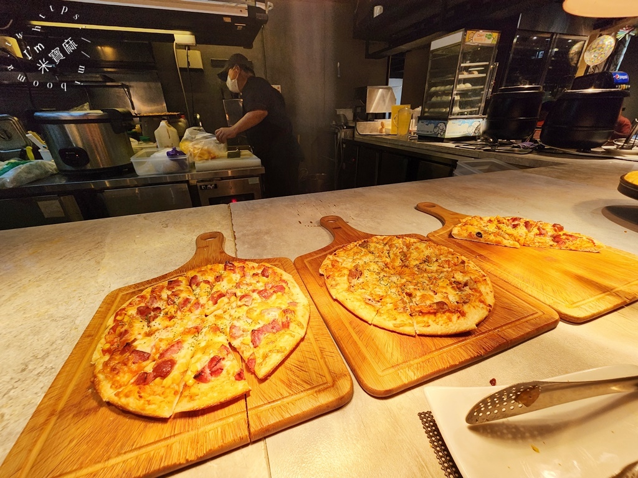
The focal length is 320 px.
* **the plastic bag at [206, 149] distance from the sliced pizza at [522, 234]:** 1.320 metres
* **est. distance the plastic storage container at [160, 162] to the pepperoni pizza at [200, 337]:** 1.068 metres
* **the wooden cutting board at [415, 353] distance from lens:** 0.467 metres
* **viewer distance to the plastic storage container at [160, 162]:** 1.331 metres
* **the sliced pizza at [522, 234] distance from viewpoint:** 0.710 metres
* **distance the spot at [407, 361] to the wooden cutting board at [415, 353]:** 0.018 metres
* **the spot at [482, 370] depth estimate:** 0.458 metres
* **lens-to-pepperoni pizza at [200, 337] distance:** 0.496 metres
